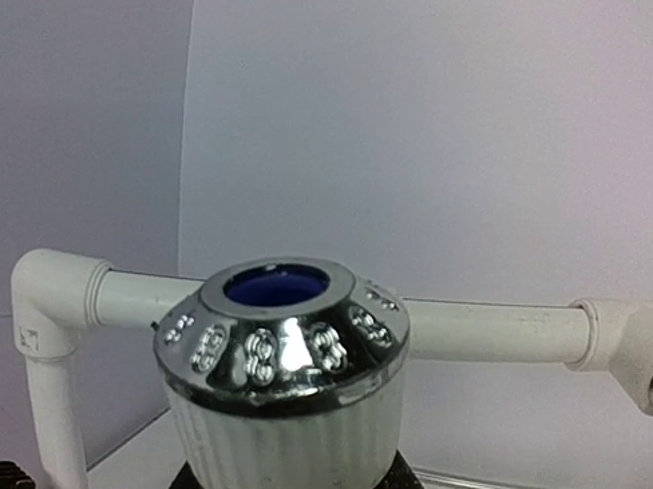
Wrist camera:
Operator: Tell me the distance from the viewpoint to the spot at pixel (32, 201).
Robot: I'd estimate 41.9 cm.
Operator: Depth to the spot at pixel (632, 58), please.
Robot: The camera is 46.6 cm from the spot at pixel (632, 58).
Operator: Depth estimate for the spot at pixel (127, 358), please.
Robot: About 61.5 cm from the camera.
